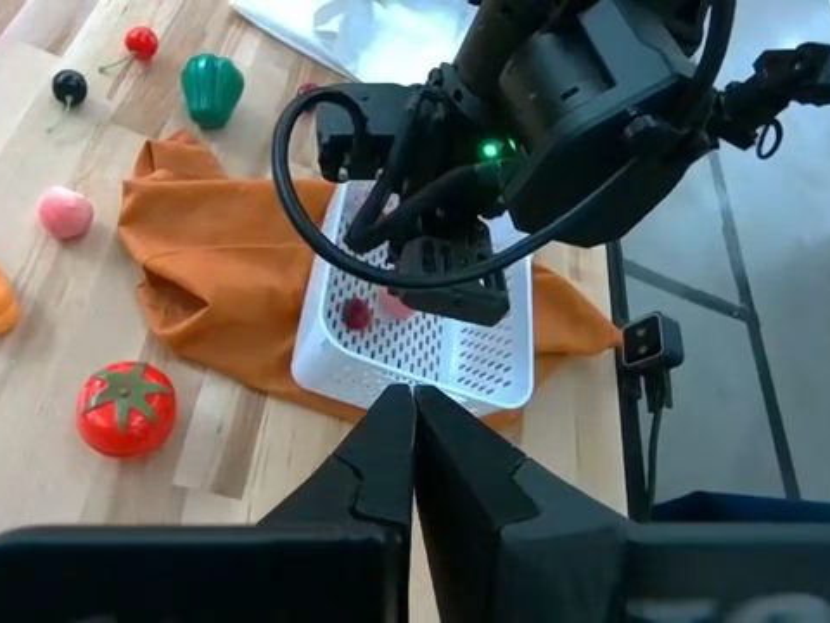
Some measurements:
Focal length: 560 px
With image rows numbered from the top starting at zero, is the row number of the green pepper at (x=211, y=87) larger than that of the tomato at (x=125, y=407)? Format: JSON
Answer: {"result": "no"}
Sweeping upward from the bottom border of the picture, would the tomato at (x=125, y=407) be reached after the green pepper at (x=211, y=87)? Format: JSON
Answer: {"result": "no"}
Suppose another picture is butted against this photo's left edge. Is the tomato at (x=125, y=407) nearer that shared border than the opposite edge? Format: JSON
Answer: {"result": "yes"}
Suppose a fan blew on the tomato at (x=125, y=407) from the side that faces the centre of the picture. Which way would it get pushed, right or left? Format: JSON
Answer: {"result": "left"}
